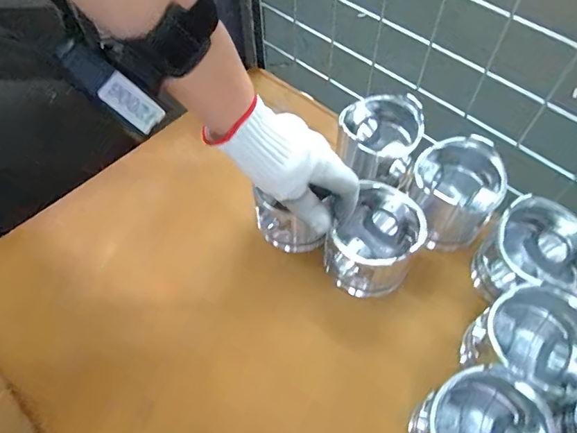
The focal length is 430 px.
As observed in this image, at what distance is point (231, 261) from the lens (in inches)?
18.68

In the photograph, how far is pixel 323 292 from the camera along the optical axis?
44.6cm

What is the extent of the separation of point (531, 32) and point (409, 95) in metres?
0.134

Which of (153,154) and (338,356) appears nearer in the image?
(338,356)

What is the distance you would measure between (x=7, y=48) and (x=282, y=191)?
986 millimetres

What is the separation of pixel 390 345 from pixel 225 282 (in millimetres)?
179

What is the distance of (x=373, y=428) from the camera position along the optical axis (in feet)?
1.242

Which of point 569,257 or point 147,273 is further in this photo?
point 147,273

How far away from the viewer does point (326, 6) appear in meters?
0.481

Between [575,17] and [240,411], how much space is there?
0.420 m

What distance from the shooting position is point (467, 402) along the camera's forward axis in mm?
358

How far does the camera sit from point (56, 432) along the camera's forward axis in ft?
1.215

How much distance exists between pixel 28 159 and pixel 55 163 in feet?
0.186

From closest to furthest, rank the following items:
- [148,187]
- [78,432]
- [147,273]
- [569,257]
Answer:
[78,432], [569,257], [147,273], [148,187]

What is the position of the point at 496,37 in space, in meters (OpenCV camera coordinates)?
(0.180, -0.154, 0.375)

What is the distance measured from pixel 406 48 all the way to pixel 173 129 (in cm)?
28.6

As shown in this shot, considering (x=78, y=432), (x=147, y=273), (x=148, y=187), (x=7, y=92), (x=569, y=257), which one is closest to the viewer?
(x=78, y=432)

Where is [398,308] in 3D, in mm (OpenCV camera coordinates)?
(110, 92, 434)

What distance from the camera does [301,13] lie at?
0.514m

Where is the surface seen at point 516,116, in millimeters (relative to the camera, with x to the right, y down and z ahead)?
(216, -95, 411)

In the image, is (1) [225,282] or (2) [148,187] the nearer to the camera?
(1) [225,282]

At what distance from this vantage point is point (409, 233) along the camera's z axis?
1.398 feet

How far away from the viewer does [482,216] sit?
431 millimetres
